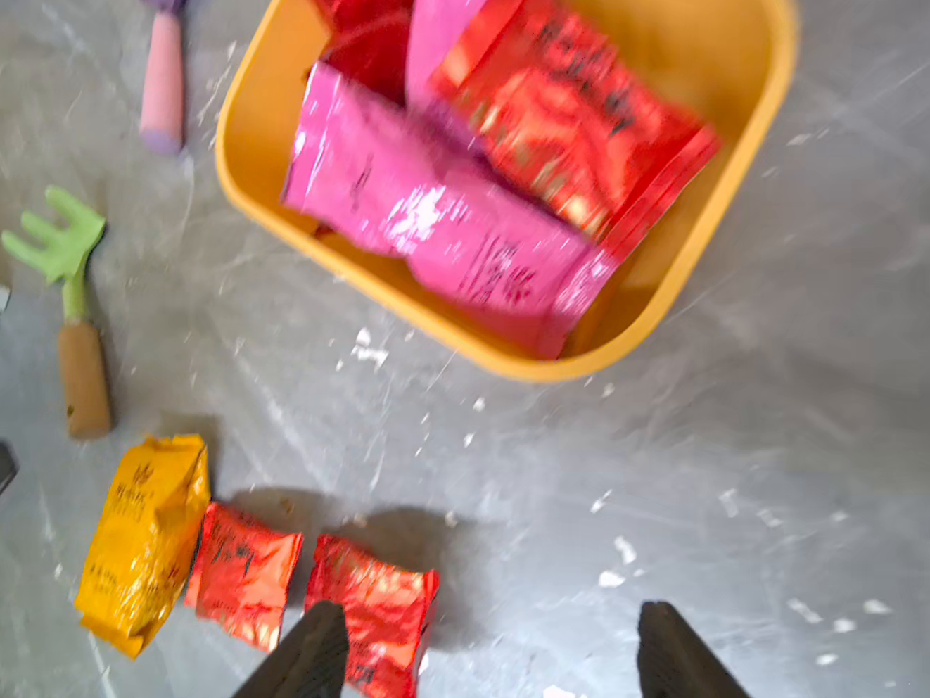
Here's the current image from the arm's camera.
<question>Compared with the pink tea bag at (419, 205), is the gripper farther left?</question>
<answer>no</answer>
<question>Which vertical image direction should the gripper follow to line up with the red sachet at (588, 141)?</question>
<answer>up</answer>
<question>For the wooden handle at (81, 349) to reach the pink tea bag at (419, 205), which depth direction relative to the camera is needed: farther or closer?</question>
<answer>closer</answer>
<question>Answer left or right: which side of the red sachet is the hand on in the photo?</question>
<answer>left</answer>
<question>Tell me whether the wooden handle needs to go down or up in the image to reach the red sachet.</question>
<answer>up</answer>
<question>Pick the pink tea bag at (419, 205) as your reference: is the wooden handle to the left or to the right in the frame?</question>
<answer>left</answer>
